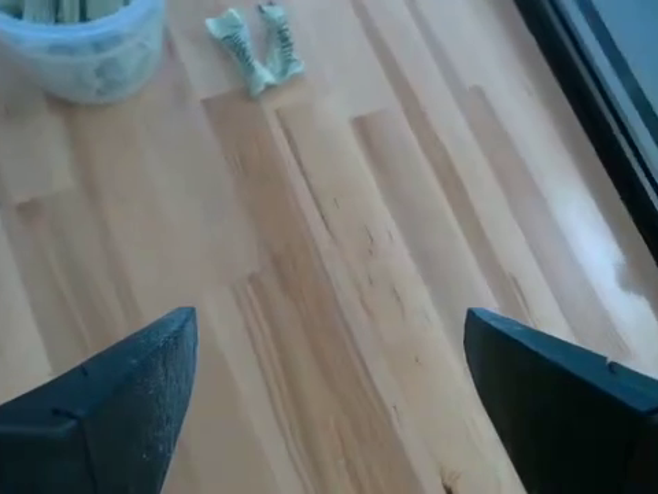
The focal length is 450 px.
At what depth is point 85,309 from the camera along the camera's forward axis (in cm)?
23.9

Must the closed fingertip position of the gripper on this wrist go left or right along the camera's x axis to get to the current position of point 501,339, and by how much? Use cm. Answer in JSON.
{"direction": "right", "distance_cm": 3.2}

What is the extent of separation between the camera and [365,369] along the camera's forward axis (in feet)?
0.90

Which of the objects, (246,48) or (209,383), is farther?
(246,48)

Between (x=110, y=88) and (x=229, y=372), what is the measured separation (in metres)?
0.18

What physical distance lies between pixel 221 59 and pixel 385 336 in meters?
0.21

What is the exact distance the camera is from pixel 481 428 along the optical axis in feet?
0.94

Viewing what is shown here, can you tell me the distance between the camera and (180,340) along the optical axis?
0.295ft

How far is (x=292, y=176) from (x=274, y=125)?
0.04m

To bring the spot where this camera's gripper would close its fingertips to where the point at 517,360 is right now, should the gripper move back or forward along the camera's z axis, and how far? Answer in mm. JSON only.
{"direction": "back", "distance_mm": 22}

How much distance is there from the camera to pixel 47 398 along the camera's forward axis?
0.06 metres

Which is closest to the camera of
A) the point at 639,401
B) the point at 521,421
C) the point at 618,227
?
the point at 639,401

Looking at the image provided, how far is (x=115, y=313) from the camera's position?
242 millimetres

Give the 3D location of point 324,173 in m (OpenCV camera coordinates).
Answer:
(-0.004, -0.049, 0.296)

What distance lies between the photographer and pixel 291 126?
297 millimetres

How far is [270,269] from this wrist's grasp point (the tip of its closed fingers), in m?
0.17

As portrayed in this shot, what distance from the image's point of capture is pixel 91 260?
245mm

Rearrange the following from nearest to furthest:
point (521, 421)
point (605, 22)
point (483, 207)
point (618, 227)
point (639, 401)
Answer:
point (639, 401)
point (521, 421)
point (483, 207)
point (618, 227)
point (605, 22)

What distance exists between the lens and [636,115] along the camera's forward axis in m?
0.37

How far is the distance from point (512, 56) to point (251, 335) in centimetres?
29.7

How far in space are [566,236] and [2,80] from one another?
392 millimetres

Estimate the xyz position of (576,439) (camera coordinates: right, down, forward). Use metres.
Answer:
(0.040, 0.031, 0.074)

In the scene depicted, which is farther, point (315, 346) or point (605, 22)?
point (605, 22)

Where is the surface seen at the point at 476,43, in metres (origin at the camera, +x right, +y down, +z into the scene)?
(0.114, -0.159, 0.356)

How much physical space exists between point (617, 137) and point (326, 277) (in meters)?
0.25

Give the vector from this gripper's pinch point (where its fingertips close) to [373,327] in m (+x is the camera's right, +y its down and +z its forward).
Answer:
(0.025, 0.032, 0.173)

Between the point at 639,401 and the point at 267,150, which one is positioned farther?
the point at 267,150
